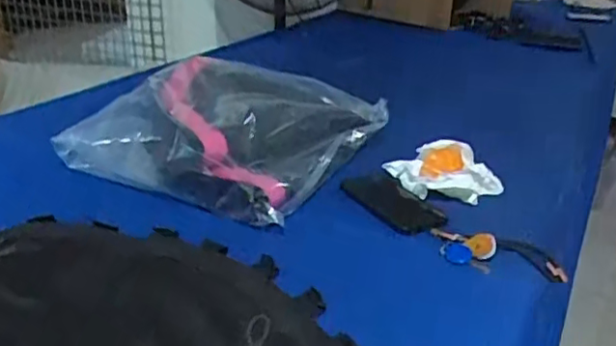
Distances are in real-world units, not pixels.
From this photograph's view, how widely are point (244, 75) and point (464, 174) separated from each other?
1.310 feet

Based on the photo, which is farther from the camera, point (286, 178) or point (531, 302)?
point (286, 178)

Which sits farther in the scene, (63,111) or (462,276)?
(63,111)

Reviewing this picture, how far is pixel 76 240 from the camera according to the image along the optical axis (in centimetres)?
74.0

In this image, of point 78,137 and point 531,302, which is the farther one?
point 78,137

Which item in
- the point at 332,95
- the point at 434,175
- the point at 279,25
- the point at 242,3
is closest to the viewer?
the point at 434,175

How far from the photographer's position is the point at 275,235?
0.773 meters

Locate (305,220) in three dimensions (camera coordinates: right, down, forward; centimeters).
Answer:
(-0.3, 6.1, 78.6)

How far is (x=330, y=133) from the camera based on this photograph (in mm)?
960

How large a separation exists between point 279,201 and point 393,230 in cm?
14.8

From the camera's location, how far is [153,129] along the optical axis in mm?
953

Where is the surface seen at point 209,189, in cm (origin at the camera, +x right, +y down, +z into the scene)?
(-13.1, 2.2, 81.6)

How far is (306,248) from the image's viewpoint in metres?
0.766

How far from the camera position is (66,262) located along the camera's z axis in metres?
0.724

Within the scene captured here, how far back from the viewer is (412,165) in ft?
2.950

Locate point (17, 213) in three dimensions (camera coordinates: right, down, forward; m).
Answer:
(-0.497, 0.069, 1.052)

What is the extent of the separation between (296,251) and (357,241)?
78 mm

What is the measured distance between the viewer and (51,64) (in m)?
2.466

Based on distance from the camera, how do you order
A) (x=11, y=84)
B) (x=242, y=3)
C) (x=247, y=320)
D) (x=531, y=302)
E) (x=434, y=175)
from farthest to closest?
(x=11, y=84)
(x=242, y=3)
(x=434, y=175)
(x=531, y=302)
(x=247, y=320)

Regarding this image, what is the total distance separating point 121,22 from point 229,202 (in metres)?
1.704

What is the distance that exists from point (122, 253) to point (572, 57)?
1.510 metres

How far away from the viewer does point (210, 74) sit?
1.023 meters

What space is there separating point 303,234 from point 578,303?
1.314 meters
